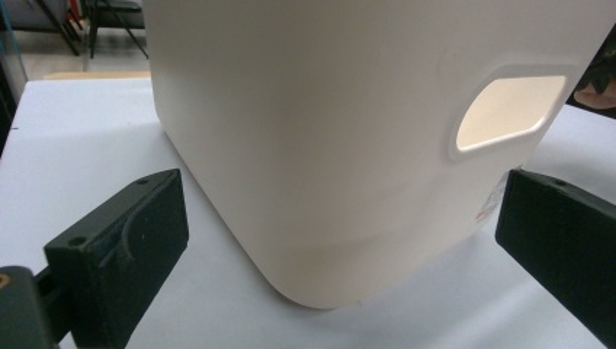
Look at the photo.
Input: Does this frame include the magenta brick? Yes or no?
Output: no
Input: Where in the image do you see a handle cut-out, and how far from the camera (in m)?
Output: <510, 111>, 0.20 m
